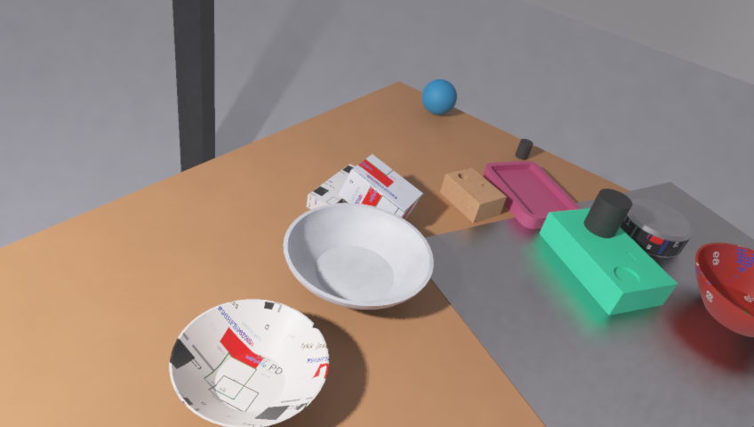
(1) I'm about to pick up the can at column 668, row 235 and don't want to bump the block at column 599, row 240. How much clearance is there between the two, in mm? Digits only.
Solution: 32
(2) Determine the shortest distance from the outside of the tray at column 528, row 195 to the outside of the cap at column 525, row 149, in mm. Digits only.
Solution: 33
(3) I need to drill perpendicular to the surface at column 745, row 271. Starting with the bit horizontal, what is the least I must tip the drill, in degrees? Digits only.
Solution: 36
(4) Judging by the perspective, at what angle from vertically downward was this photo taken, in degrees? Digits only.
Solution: 53
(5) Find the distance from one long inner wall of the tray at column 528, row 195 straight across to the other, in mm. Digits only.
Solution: 73
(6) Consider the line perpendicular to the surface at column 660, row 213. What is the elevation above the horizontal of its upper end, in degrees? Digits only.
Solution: 90
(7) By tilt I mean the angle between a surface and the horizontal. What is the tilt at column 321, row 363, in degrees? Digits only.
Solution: 46
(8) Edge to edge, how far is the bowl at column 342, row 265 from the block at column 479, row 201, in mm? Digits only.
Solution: 116
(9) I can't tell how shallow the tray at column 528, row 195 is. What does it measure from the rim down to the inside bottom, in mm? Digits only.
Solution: 9
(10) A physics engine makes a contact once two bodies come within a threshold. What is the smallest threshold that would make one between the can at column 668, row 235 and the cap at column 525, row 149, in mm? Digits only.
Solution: 161
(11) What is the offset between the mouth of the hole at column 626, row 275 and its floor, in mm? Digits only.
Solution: 4
